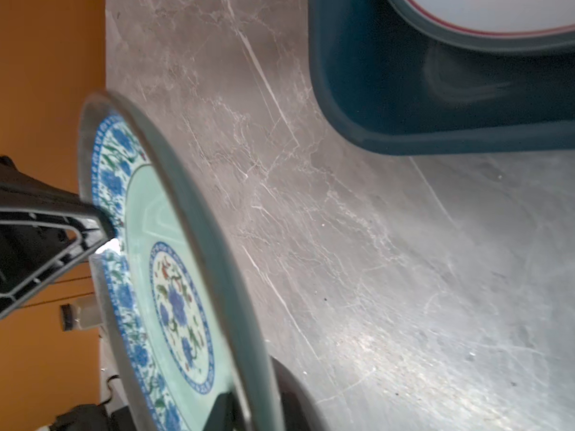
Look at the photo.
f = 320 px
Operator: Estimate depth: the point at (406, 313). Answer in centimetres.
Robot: 21.4 centimetres
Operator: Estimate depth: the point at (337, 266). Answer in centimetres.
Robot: 24.8 centimetres
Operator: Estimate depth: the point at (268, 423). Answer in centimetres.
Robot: 6.4 centimetres
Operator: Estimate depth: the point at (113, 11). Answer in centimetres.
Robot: 52.8 centimetres
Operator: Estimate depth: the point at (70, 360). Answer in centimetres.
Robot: 67.7 centimetres
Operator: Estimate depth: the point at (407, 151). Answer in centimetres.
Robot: 13.4 centimetres
